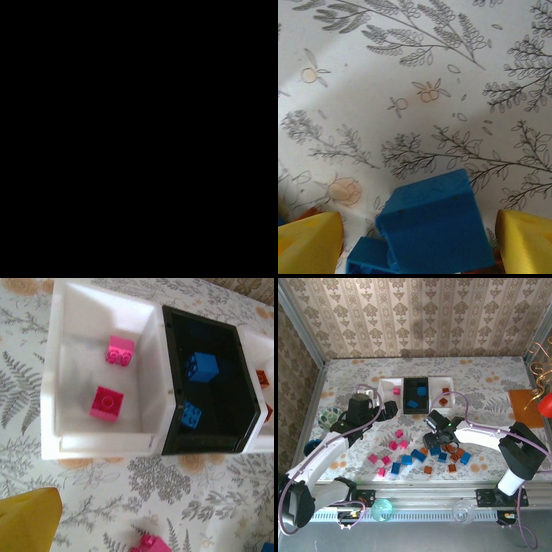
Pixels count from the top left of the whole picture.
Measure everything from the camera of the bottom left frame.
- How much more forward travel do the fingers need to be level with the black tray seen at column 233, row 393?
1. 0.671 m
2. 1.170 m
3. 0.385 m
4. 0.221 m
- 4
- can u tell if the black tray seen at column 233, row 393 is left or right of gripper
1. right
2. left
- 1
